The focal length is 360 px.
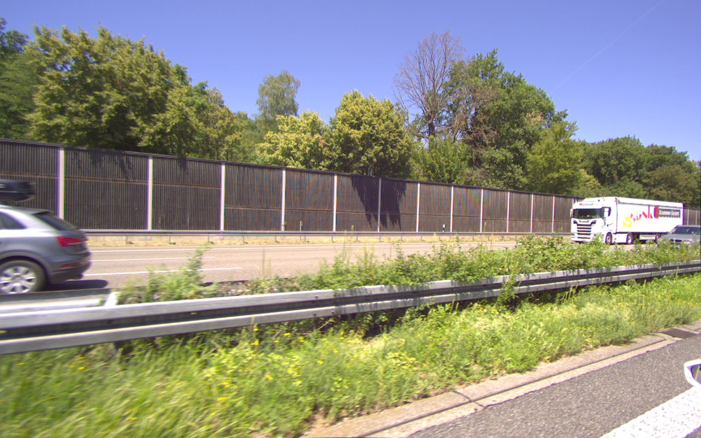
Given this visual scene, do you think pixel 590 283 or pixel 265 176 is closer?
pixel 590 283

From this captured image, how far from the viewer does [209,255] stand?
7381mm

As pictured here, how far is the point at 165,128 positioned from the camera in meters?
20.9

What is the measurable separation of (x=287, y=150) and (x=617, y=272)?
24426 millimetres

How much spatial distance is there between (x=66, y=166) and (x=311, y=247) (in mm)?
13586

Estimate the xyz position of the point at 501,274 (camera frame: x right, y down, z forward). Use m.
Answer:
(2.27, 0.77, 5.48)

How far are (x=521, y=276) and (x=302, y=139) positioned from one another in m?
22.9

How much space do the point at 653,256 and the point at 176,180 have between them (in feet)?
72.4

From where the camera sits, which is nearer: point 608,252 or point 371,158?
point 608,252

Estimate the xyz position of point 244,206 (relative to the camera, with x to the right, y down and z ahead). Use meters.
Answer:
(-7.11, -0.95, 23.49)

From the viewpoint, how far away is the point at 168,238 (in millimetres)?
7031

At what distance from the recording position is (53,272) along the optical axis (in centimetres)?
612

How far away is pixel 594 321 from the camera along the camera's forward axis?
4.93 metres

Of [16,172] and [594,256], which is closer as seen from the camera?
[594,256]

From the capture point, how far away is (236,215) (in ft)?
76.2

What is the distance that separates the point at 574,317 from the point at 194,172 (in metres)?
21.5

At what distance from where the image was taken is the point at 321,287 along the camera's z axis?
3973mm

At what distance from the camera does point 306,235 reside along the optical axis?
25.8 m

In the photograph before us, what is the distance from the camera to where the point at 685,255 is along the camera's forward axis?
9251 mm

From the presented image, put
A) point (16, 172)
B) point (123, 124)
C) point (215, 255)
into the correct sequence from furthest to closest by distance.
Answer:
point (123, 124) > point (16, 172) > point (215, 255)

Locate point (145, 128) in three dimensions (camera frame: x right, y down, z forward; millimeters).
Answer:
(-11922, -5143, 20667)

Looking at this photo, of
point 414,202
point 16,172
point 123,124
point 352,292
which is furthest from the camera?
point 414,202

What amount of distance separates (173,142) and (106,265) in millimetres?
19306
